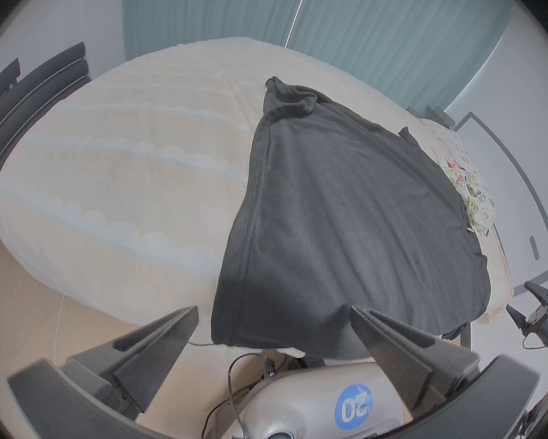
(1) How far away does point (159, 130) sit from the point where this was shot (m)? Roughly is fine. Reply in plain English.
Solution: Point (159, 130) has a depth from the camera of 0.14m.
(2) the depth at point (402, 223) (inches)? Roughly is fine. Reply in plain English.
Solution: The estimated depth of point (402, 223) from the camera is 7in.
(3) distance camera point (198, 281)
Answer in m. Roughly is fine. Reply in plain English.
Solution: The camera sees point (198, 281) at a depth of 0.09m.
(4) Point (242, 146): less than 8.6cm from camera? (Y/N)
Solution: N
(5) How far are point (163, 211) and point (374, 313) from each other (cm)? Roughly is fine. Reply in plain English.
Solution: Going straight from point (163, 211) to point (374, 313) covers 14cm.
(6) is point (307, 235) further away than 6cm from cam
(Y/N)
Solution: Y
